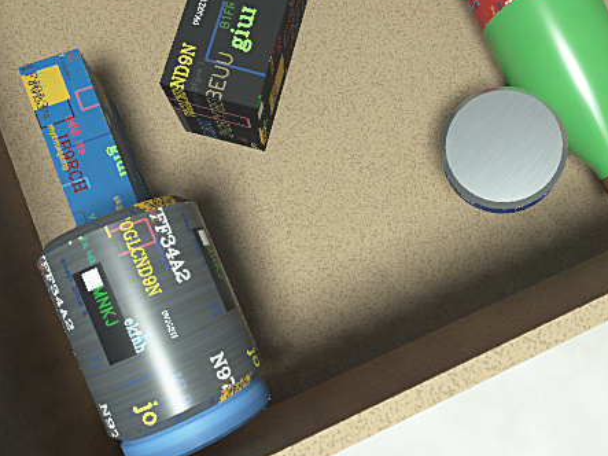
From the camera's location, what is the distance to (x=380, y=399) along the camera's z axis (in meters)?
0.27

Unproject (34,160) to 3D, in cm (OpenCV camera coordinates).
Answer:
(-19.6, -5.1, 49.5)

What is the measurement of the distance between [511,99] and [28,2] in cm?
37.5

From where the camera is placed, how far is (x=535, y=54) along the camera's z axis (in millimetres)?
435

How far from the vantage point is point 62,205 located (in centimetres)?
49.0

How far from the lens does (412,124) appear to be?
50.2 centimetres

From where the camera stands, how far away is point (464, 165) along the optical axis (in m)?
0.42

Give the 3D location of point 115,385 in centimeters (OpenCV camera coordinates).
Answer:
(-8.5, 7.1, 30.8)

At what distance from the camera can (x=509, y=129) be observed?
0.42 meters

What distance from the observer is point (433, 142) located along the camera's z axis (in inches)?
19.66

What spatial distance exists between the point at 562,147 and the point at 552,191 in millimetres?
92

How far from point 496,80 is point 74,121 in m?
0.32

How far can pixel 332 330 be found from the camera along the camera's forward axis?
0.48 meters

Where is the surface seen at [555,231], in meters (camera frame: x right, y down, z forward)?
(0.197, 0.003, 0.488)

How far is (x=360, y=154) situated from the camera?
49.7 centimetres
